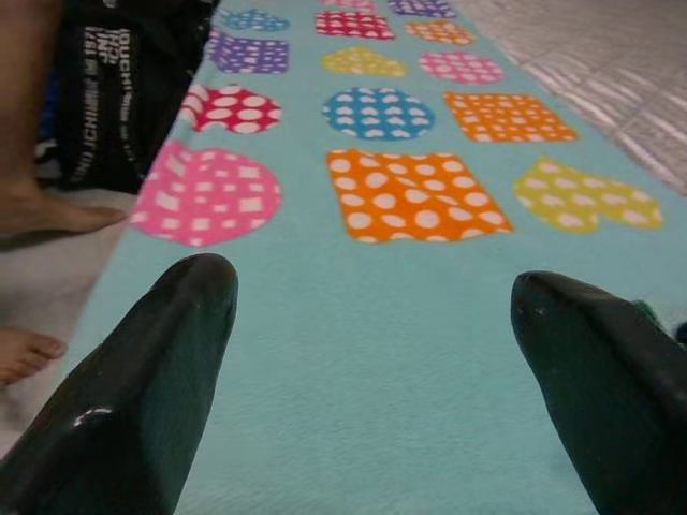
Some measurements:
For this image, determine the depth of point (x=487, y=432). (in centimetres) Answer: 22.0 cm
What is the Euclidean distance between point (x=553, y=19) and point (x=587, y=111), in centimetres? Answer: 52.9 cm
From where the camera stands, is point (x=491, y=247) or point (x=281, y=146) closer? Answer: point (x=491, y=247)
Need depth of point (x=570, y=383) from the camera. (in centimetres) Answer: 7.7 cm
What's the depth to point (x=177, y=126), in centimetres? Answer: 42.9 cm
